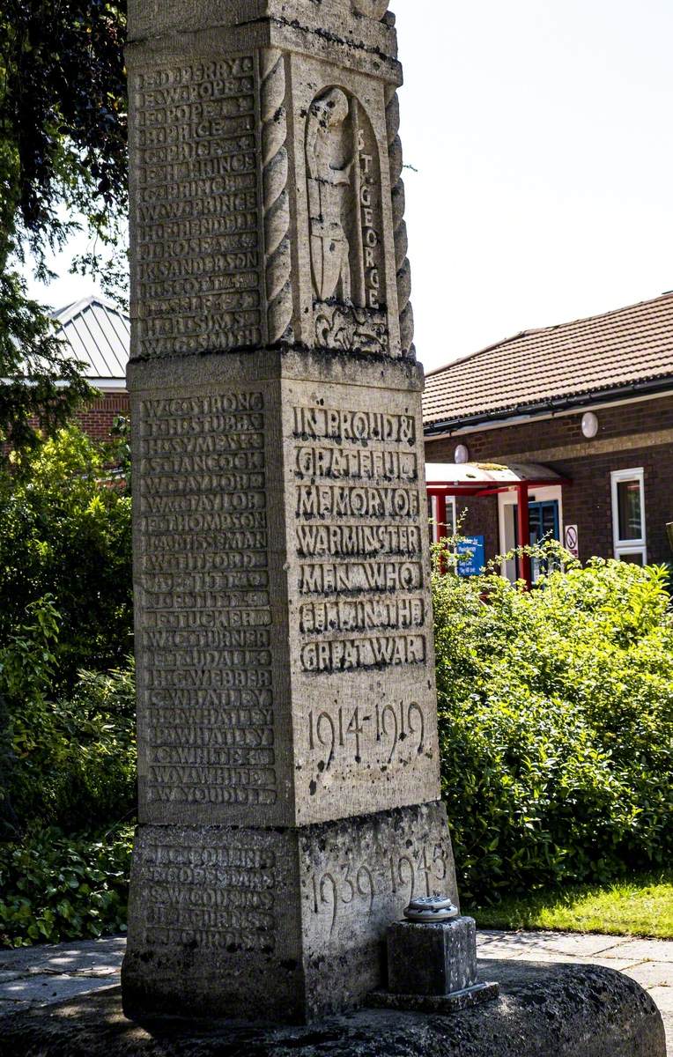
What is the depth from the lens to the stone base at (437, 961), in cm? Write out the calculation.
Opposite edges: (386, 957), (477, 957)
Real span across the view ≈ 28.1 cm
Span in pixels = 477 − 386 = 91 px
Focal length ≈ 1480 px
Distance from the camera = focal length × real span ÷ span in pixels = 1480 × 28.1 ÷ 91 = 457.0 cm
